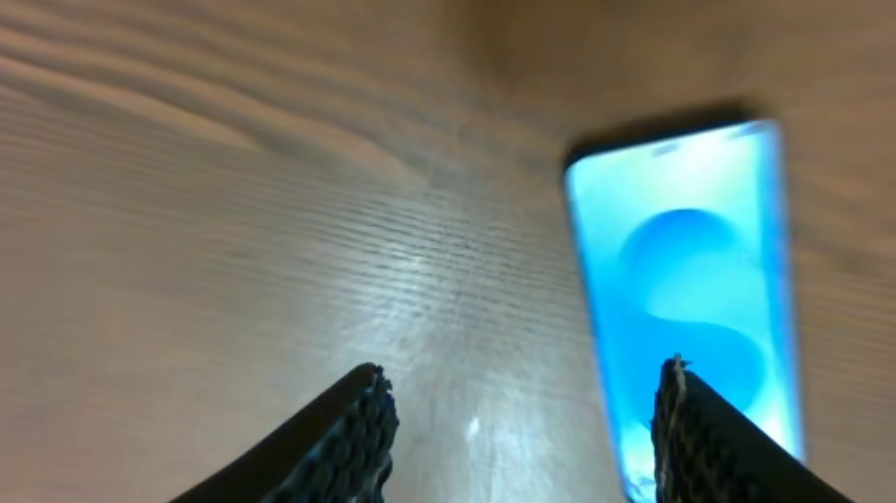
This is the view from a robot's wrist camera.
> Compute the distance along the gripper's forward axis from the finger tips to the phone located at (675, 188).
Approximately 109 mm.
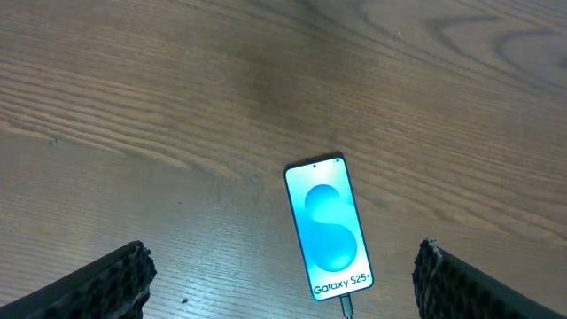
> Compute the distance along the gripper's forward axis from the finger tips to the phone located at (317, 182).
Approximately 219 mm.
